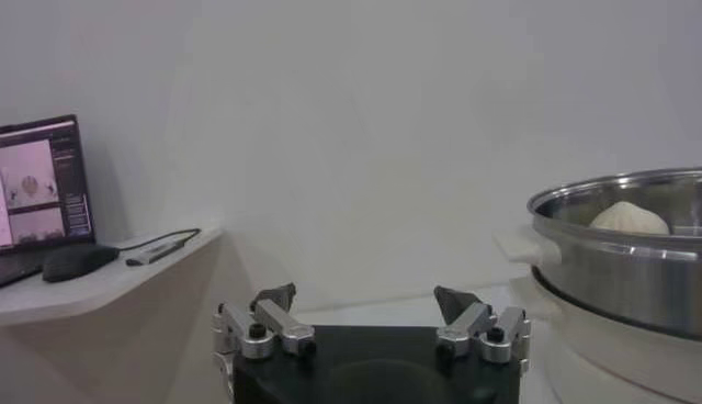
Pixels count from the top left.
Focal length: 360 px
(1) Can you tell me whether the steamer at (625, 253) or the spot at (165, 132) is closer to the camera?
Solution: the steamer at (625, 253)
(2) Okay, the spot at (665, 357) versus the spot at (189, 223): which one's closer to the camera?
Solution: the spot at (665, 357)
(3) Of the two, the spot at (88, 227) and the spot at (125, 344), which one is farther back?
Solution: the spot at (125, 344)
